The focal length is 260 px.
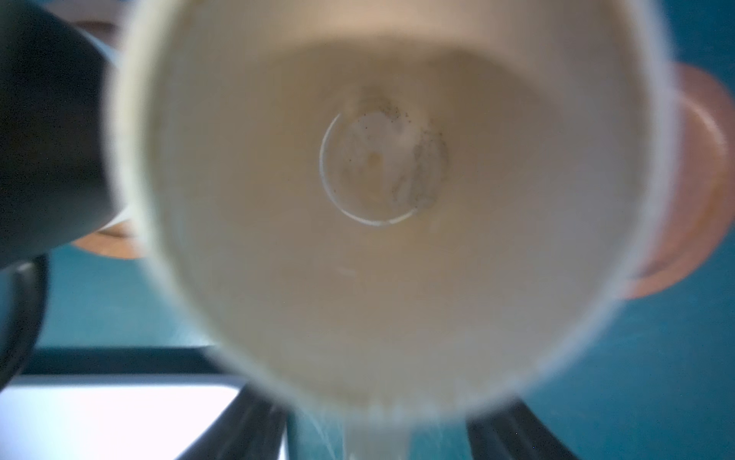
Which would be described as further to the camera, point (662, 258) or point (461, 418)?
point (461, 418)

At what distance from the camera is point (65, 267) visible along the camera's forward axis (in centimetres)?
14.1

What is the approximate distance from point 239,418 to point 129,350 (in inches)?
5.58

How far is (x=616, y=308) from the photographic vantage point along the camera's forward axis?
149mm

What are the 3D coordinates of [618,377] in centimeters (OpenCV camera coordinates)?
(15.2, 9.5, 15.7)

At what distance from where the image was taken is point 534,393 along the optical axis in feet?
0.520

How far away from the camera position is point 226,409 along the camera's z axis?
0.215ft

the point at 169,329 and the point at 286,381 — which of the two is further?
the point at 169,329

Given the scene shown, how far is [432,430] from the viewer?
16.2 cm

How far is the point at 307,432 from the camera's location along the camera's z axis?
0.161 metres

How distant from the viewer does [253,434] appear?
0.212ft

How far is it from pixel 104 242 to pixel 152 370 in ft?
0.249

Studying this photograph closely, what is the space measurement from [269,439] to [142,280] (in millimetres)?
119

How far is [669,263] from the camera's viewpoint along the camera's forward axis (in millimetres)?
135

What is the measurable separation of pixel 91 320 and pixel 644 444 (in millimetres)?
345

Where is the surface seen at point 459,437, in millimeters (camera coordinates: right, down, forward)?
(57, 134, 163)

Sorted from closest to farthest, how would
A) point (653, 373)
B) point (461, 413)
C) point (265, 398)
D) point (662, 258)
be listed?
point (461, 413) → point (265, 398) → point (662, 258) → point (653, 373)
